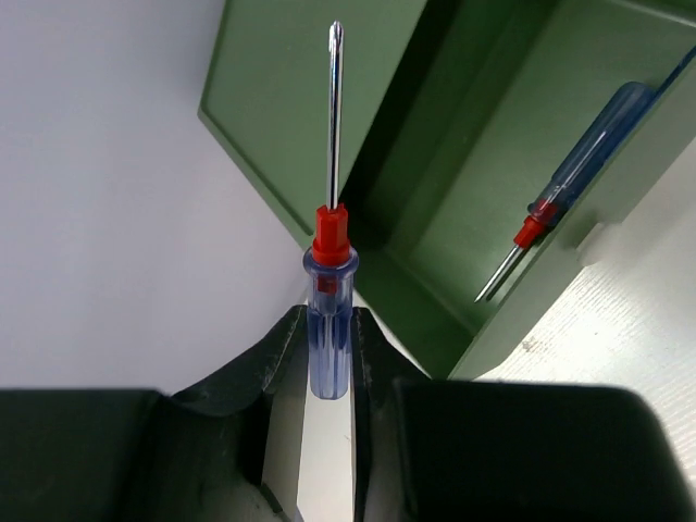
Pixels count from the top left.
Q: Please report how much more distance separates the camera from the green drawer at <489, 141> than from the thin screwdriver at <331, 245>. Report lengths in cm. Round it. Return JSON.
A: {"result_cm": 12}
Q: Which has the larger depth value, the spot at pixel <215, 95> or the spot at pixel <224, 302>? Return JSON.
A: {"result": "spot at pixel <224, 302>"}
Q: depth from camera for the spot at pixel <382, 288>
Report lengths in cm. Round it. Return JSON.
A: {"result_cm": 26}
Q: Estimate, in the real 3D scene, the distance from the thin screwdriver at <331, 245> to the green drawer at <489, 141>. Report lengths in cm. Round it. Return JSON.
A: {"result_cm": 16}
